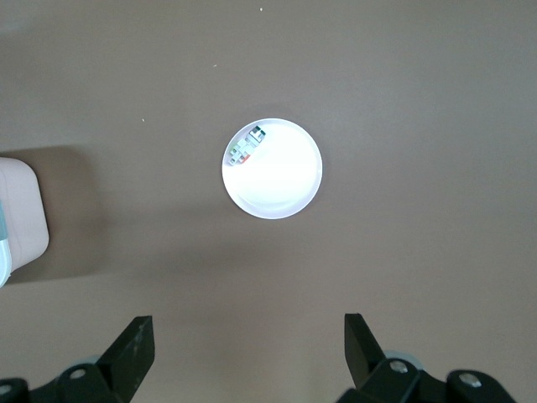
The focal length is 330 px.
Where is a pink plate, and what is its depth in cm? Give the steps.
Position in the image: (289, 180)
Endpoints: (221, 169), (322, 169)
Size in the image = 322 − 221 = 101 px
Real size ≈ 18.5 cm
Depth = focal length × real size / size in the image = 330 × 18.5 / 101 = 60.4 cm
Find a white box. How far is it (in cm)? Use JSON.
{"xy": [21, 222], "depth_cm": 54.3}
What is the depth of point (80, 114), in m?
0.603
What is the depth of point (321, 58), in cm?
58.6
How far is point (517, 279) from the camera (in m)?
0.639
